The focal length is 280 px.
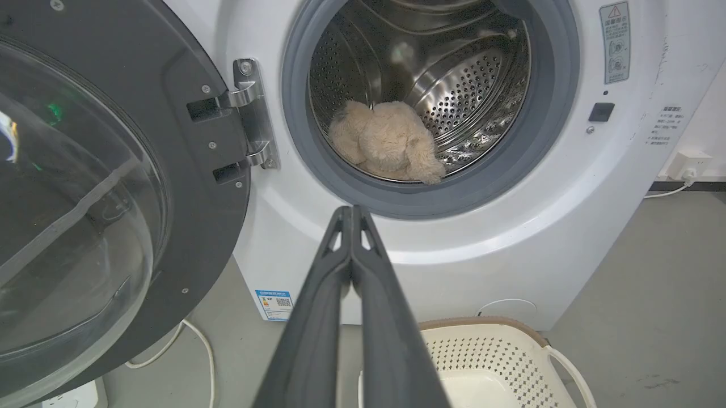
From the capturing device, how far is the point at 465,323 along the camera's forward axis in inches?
18.04

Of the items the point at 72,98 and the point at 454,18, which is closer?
the point at 72,98

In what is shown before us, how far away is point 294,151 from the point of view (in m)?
0.378

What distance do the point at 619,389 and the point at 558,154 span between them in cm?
49.6

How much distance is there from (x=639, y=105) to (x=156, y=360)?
918 millimetres

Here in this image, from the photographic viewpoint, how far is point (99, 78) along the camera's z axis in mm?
216

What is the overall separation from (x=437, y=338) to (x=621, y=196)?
346 millimetres

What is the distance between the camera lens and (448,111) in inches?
27.49

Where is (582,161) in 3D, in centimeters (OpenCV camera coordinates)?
(28.9, -4.6, 34.9)

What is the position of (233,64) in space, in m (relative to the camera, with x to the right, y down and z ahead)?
(-0.142, -0.150, 0.312)

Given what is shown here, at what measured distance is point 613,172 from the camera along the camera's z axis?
1.093ft

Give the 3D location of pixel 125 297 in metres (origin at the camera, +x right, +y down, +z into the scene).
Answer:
(-0.235, 0.101, 0.273)

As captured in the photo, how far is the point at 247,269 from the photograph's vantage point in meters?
0.501

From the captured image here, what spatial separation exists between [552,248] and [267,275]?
0.476 meters

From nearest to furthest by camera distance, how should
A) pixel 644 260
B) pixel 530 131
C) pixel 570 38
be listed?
pixel 570 38 → pixel 530 131 → pixel 644 260

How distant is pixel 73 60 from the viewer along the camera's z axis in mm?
202

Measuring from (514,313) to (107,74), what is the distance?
670 mm

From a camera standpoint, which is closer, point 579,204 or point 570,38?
point 570,38

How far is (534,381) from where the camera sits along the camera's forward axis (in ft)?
1.436

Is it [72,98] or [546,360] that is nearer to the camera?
[72,98]

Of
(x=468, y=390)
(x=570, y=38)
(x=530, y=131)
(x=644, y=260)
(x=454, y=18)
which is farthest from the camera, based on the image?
(x=644, y=260)

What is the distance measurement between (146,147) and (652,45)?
508mm

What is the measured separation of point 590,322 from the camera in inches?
23.43
